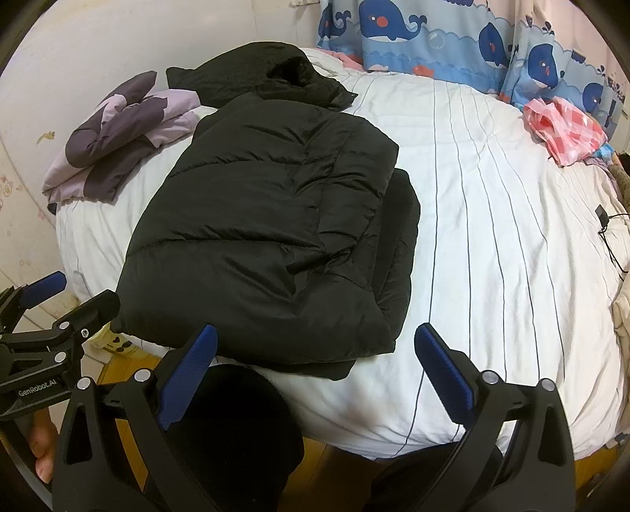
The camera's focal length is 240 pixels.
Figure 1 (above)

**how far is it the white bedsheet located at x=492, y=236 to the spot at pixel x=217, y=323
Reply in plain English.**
Straight-line distance, the white bedsheet located at x=492, y=236 to the spot at pixel x=217, y=323: 270 millimeters.

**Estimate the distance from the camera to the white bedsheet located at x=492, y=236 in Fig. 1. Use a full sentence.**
The depth of the white bedsheet located at x=492, y=236 in Fig. 1 is 212 millimeters.

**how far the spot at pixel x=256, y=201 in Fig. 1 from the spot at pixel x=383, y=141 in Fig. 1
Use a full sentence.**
The real-world distance between the spot at pixel x=256, y=201 in Fig. 1 and the spot at pixel x=383, y=141 in Fig. 1 is approximately 110 millimeters.

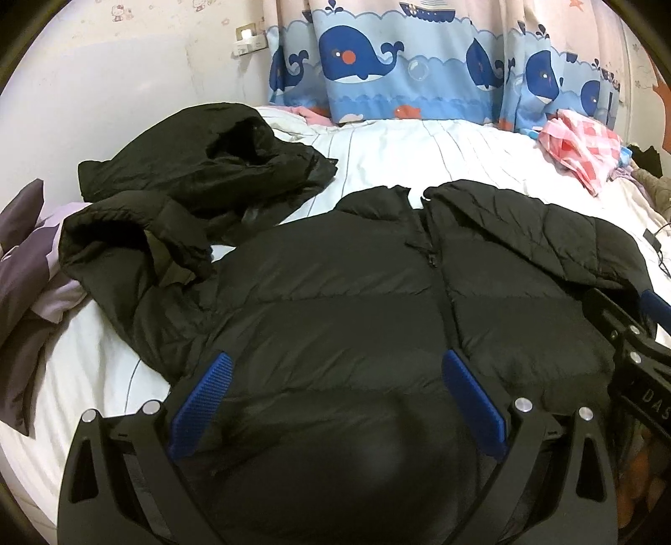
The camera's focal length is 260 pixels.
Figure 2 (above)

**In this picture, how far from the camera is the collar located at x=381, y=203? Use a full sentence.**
The depth of the collar located at x=381, y=203 is 363 millimeters.

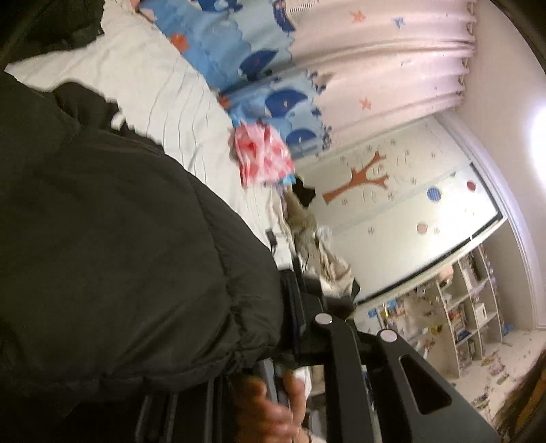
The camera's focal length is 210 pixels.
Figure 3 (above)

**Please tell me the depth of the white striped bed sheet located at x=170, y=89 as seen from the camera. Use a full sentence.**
The estimated depth of the white striped bed sheet located at x=170, y=89 from the camera is 454 millimeters.

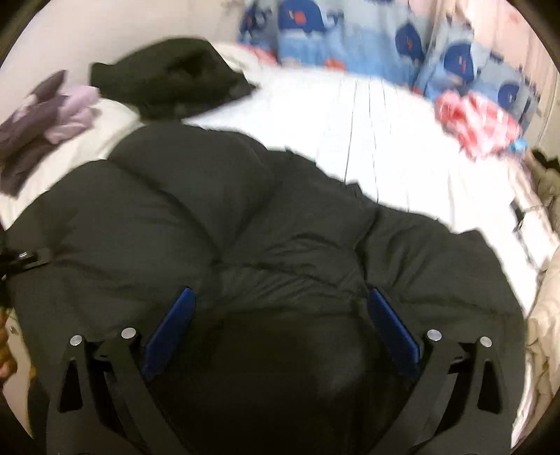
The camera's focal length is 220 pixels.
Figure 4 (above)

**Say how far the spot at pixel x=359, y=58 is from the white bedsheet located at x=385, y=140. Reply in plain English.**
Straight-line distance, the spot at pixel x=359, y=58 to the white bedsheet located at x=385, y=140: 601 millimeters.

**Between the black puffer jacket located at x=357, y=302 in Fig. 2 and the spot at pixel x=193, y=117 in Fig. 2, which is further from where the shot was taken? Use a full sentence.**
Given the spot at pixel x=193, y=117 in Fig. 2 and the black puffer jacket located at x=357, y=302 in Fig. 2, the farther one from the lens is the spot at pixel x=193, y=117 in Fig. 2.

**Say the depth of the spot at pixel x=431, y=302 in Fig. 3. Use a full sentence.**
In camera coordinates, the spot at pixel x=431, y=302 in Fig. 3 has a depth of 1478 millimeters.

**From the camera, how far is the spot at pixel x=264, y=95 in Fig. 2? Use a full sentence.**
Relative to the camera, the spot at pixel x=264, y=95 in Fig. 2 sits at a depth of 860 millimeters.

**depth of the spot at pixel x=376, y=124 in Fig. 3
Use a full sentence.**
The distance from the camera to the spot at pixel x=376, y=124 in Fig. 3 comes out to 1395 millimeters.

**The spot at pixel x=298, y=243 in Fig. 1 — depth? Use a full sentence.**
The distance from the camera to the spot at pixel x=298, y=243 in Fig. 1 comes out to 122 millimeters.

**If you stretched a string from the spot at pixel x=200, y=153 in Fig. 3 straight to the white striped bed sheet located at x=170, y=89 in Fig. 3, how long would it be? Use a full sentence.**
The direct distance between the spot at pixel x=200, y=153 in Fig. 3 and the white striped bed sheet located at x=170, y=89 in Fig. 3 works out to 225 millimeters.

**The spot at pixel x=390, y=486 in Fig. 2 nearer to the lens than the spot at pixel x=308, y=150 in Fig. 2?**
Yes.

